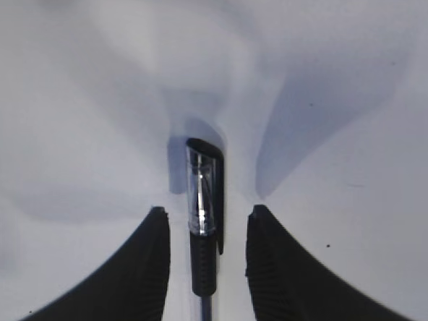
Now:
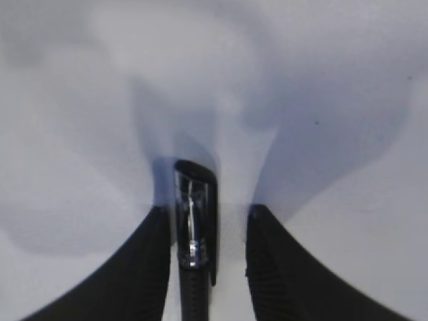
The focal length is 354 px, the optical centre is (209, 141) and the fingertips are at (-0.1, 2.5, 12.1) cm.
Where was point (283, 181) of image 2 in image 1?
[280, 158]
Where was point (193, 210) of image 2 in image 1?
[202, 183]
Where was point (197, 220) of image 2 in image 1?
[206, 192]
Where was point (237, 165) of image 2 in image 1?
[241, 144]
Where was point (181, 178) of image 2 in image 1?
[192, 154]
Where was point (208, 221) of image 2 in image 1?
[216, 193]
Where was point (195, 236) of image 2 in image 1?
[204, 207]
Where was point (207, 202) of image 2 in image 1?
[214, 175]
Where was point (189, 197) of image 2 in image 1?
[198, 171]
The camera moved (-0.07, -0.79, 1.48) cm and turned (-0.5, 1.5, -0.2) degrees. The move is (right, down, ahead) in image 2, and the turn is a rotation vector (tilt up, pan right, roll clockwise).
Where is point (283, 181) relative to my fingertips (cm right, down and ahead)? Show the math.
Same point in image 1: (280, 158)
Lens distortion: small
With the camera's turn undone = (280, 158) rotated by (0.5, -1.5, 0.2) degrees = (270, 155)
Parallax in y = 155 - 181 = -26 px
Pixels from centre = 155 - 141 = 14 px
Depth = (focal length · move down - pixels from centre · move ahead) / parallax = (354 · (-0.79) - 14 · 1.48) / (-26) = (-279.66 - 20.72) / (-26) = -300.38 / (-26) = 11.6 cm
Right of the camera = (x - centre x) · depth / focal length = (283 - 209) · 11.6 / 354 = 2.4 cm
Down from the camera = (y - centre y) · depth / focal length = (181 - 141) · 11.6 / 354 = 1.3 cm
From the fingertips = (right, down, depth) - fingertips = (2.4, 1.3, 11.6) - (-0.1, 2.5, 12.1) = (2.5, -1.2, -0.5) cm
Between the fingers? maybe
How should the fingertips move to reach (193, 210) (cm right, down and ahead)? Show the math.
Same point in image 1: (202, 183)
Lens distortion: small
With the camera's turn undone = (202, 183) rotated by (0.5, -1.5, 0.2) degrees = (193, 180)
Parallax in y = 180 - 210 = -30 px
Pixels from centre = 180 - 141 = 39 px
Depth = (focal length · move down - pixels from centre · move ahead) / parallax = (354 · (-0.79) - 39 · 1.48) / (-30) = (-279.66 - 57.72) / (-30) = -337.38 / (-30) = 11.2 cm
Right of the camera = (x - centre x) · depth / focal length = (193 - 209) · 11.2 / 354 = -0.5 cm
Down from the camera = (y - centre y) · depth / focal length = (210 - 141) · 11.2 / 354 = 2.2 cm
From the fingertips = (right, down, depth) - fingertips = (-0.5, 2.2, 11.2) - (-0.1, 2.5, 12.1) = (-0.4, -0.3, -0.9) cm
Between the fingers? yes
